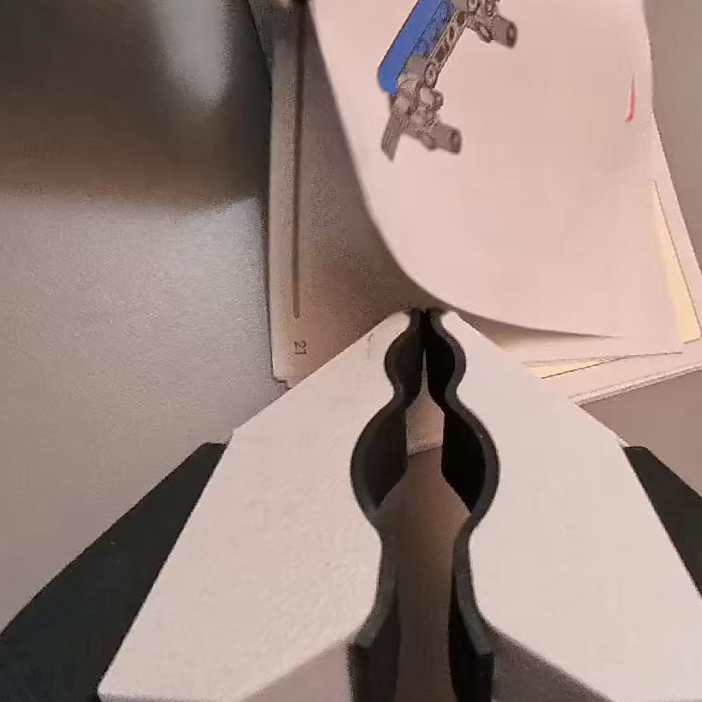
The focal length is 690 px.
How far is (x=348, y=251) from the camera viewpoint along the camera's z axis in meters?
0.15

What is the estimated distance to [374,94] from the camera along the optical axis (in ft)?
0.44

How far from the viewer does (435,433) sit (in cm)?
15.1

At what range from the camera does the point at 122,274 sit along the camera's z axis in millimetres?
144

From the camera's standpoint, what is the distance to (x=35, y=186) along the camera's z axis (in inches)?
5.68

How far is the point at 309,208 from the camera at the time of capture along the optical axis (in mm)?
154

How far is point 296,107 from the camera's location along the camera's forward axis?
15.4 centimetres
